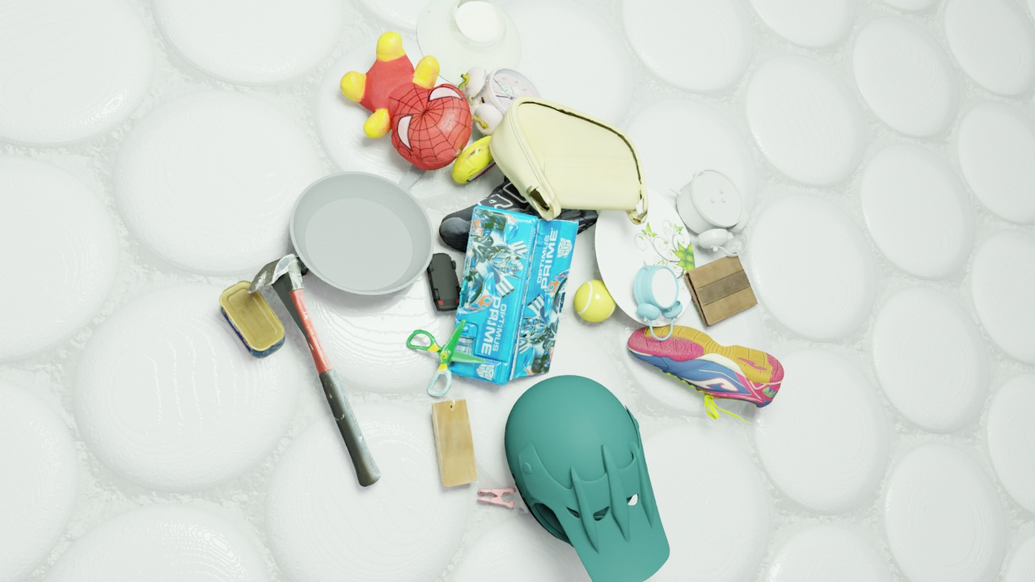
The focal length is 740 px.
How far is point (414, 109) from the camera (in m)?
1.03
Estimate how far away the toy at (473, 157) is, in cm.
112.1
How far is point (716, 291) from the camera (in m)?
1.22
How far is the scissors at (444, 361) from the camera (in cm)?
104.9
